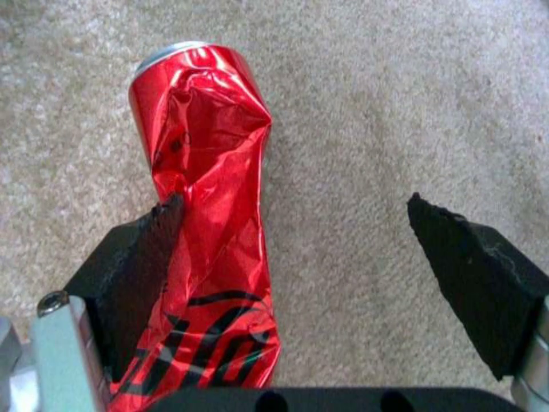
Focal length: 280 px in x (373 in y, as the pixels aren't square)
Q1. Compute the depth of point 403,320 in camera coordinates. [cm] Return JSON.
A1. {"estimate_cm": 16.2}

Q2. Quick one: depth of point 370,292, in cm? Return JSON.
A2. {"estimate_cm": 16.2}

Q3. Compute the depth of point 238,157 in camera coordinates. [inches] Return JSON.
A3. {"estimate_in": 5.0}

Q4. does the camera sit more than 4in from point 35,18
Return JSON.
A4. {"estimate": true}

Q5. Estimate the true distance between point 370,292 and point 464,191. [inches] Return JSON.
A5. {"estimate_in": 3.7}

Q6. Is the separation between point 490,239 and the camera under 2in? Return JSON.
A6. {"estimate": false}

